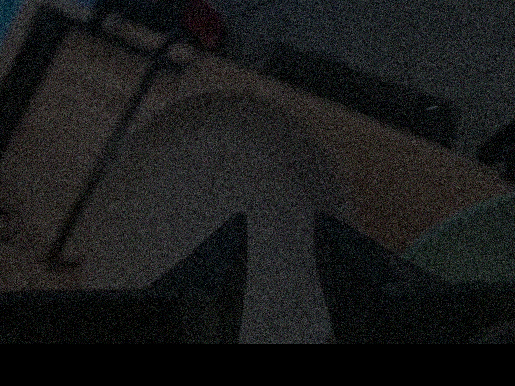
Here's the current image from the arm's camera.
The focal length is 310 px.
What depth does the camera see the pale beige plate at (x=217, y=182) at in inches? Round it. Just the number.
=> 9
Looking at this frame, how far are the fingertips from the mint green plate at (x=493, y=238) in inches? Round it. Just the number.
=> 4
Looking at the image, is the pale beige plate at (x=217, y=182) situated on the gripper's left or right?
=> left
